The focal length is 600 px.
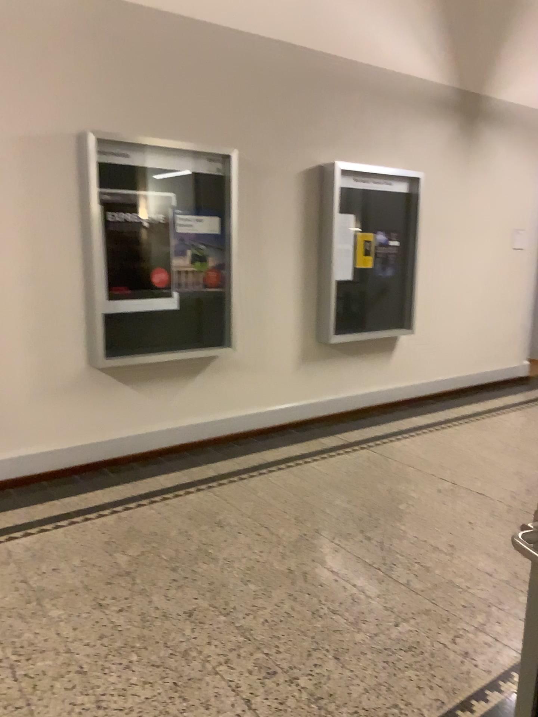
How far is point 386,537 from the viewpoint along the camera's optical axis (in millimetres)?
3164

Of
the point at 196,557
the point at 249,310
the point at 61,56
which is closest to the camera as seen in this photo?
the point at 196,557

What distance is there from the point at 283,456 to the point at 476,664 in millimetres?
2267

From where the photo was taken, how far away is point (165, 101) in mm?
4055

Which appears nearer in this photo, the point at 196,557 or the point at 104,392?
the point at 196,557

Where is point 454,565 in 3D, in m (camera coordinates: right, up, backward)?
(0.90, -1.04, -2.89)

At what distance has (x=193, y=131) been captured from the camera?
4.22 meters

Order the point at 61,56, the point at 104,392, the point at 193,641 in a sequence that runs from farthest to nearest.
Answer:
the point at 104,392
the point at 61,56
the point at 193,641

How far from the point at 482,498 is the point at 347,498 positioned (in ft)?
2.73

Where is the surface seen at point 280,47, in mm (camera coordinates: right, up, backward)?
(94, 2310, -4551)

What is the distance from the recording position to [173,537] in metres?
3.13

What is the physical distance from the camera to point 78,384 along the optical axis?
4.00 meters

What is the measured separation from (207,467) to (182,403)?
1.93 feet

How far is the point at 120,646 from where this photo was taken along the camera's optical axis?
227cm

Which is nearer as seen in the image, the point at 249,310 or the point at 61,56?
the point at 61,56

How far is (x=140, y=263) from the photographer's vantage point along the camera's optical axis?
405 centimetres

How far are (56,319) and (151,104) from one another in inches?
62.0

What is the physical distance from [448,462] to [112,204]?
2924 mm

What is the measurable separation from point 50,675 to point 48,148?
2.90 metres

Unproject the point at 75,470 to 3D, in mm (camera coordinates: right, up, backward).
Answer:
(-1303, -813, -4047)

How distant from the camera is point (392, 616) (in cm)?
250

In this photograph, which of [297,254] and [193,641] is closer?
[193,641]

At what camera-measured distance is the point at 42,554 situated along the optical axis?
2.93 metres
